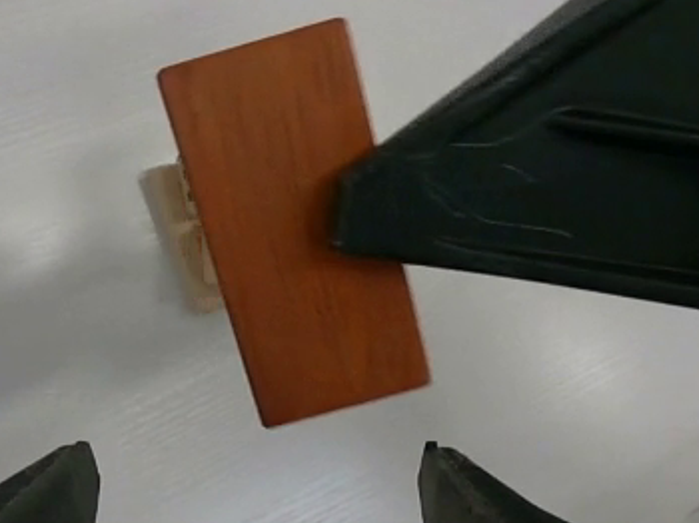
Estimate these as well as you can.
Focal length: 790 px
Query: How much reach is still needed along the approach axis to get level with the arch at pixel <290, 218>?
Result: 0.014 metres
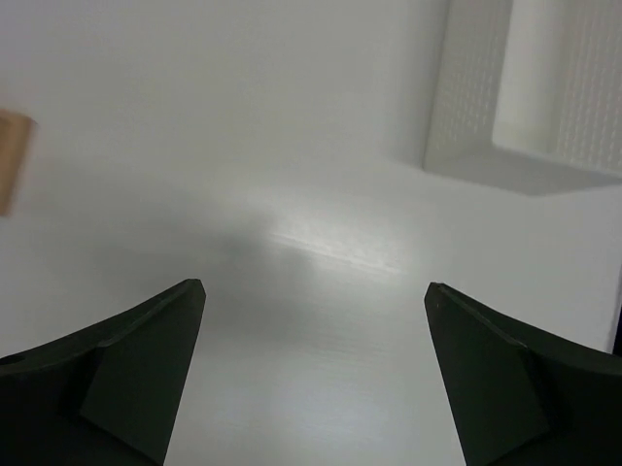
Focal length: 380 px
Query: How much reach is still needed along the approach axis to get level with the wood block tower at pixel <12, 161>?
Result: 0.142 metres
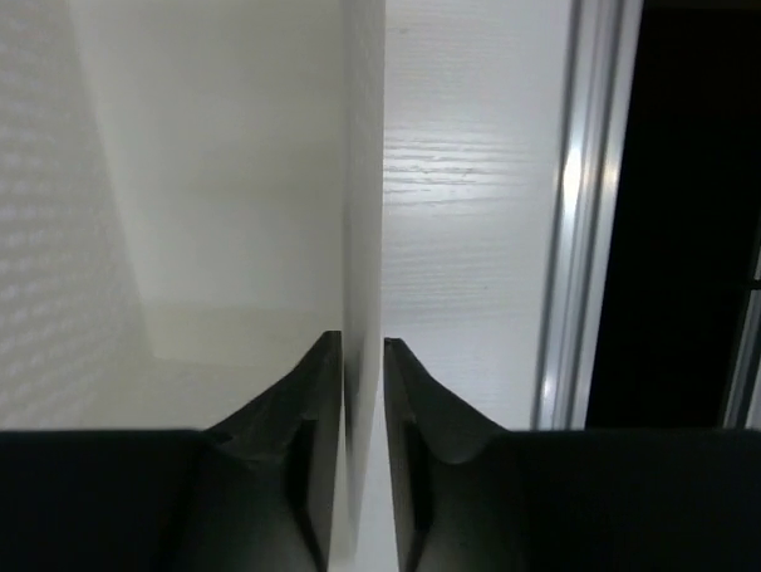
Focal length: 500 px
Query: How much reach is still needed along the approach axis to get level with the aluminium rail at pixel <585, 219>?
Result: 0.116 metres
